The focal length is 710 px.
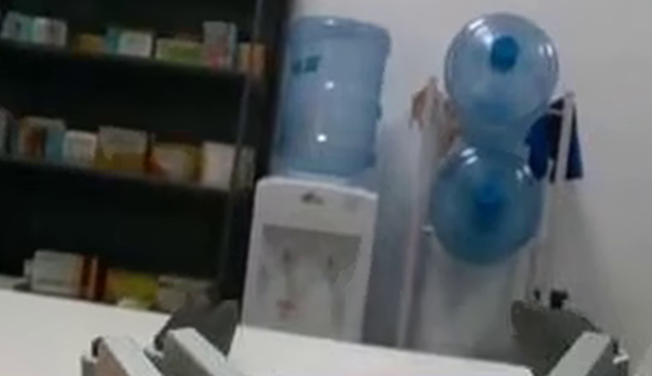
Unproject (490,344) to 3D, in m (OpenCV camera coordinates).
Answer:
(0.474, 0.449, 2.070)

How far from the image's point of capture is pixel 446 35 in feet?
6.61

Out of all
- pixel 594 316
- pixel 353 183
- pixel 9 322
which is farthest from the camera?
pixel 594 316

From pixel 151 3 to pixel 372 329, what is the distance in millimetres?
1151

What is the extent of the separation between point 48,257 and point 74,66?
1.899ft

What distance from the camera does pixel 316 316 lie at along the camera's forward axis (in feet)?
5.80

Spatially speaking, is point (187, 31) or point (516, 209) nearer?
point (516, 209)

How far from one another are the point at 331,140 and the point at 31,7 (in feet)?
3.41

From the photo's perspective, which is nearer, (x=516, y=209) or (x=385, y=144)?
(x=516, y=209)

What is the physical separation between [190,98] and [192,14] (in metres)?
0.25

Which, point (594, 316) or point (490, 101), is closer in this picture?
point (490, 101)

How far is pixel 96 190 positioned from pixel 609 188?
1.50 m

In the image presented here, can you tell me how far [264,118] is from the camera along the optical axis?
82.36 inches

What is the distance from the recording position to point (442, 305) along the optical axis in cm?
208.0

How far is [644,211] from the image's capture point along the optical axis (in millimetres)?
1986

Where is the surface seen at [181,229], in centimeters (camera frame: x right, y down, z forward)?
(-42.9, 12.0, 214.2)

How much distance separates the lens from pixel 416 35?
202.5 centimetres

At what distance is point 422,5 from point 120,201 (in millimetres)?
1066

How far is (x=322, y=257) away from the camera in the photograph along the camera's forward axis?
5.710 feet

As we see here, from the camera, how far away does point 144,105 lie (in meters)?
2.15

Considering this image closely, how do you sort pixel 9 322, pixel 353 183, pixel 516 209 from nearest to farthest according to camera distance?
pixel 9 322 → pixel 516 209 → pixel 353 183

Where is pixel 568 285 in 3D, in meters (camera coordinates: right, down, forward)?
(0.690, 0.276, 2.026)

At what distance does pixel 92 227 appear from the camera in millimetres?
2172
